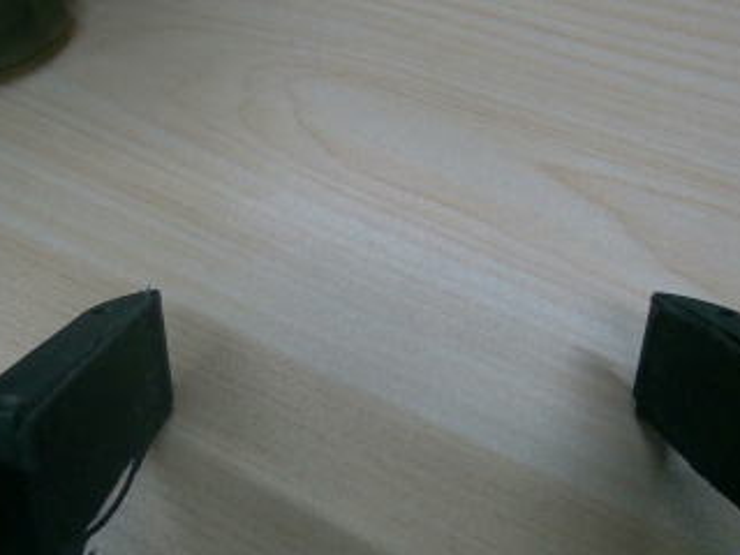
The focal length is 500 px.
(1) How much distance separates the camera from the point at (211, 449)? Answer in millimetres. A rough figure will do. Just the number.
Solution: 91
(2) Find which of the point at (519, 82) and the point at (114, 218) lies farther from the camera.
Solution: point at (519, 82)
(3) camera to the point at (280, 58) distance pls
Answer in millimetres. A rough figure will do. Just the number.
Solution: 141
